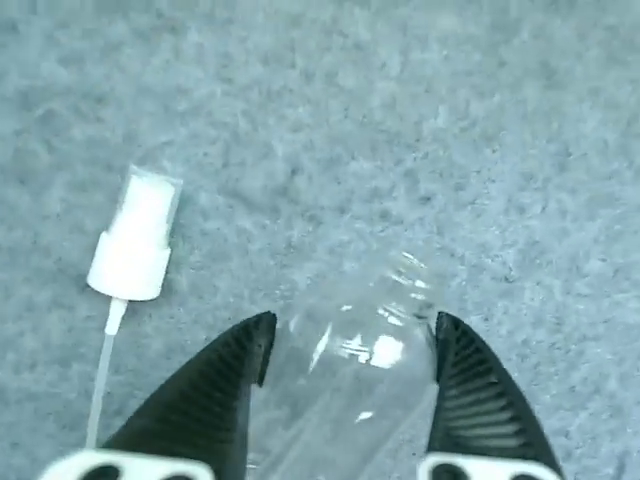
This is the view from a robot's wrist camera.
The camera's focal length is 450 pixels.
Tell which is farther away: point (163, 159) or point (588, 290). That's point (588, 290).
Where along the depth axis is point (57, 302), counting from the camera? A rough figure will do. Its depth is about 16 cm.
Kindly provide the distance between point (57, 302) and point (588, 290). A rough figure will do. I'd say 21 cm.
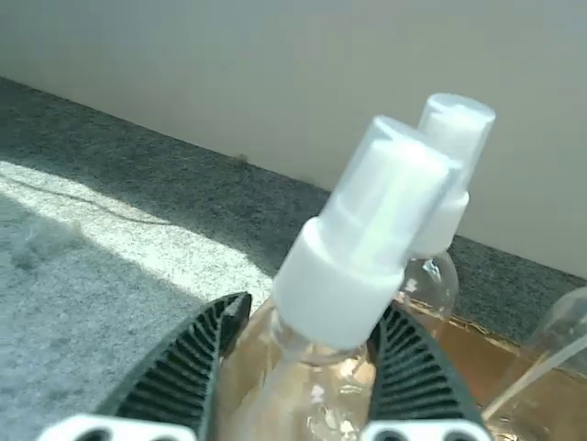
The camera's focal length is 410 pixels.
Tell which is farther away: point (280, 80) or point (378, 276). That's point (280, 80).
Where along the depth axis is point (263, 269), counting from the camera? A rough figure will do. Its depth is about 25 cm.
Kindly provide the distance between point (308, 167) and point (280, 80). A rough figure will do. I'd say 7 cm.
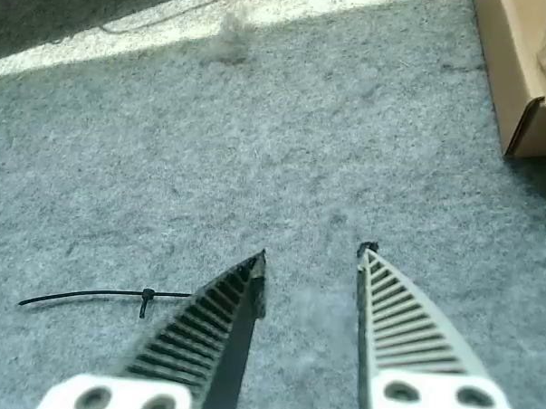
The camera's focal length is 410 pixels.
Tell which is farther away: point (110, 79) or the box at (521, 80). That's point (110, 79).
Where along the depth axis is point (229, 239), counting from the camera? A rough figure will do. Its depth is about 21 cm.
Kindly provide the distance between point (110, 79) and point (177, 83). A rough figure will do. I'd say 6 cm.
